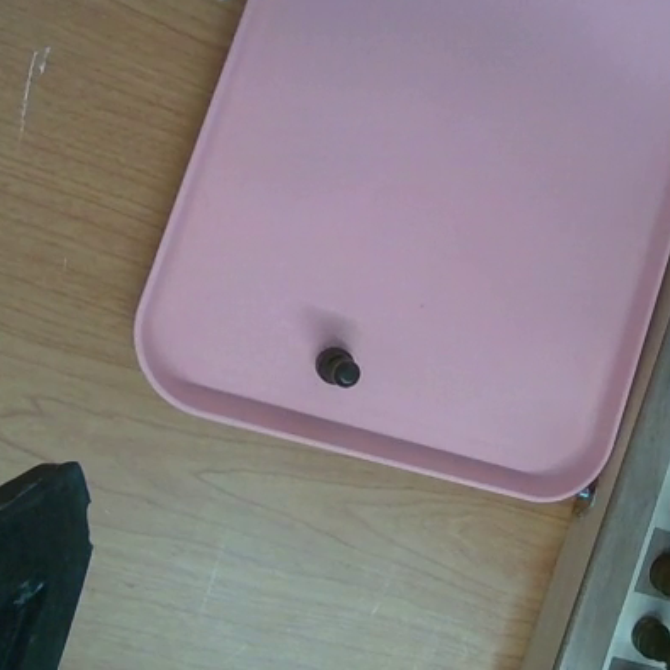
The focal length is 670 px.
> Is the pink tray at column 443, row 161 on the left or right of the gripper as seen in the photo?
Right
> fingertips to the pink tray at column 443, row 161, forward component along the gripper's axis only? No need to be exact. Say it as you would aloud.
Twenty-two centimetres
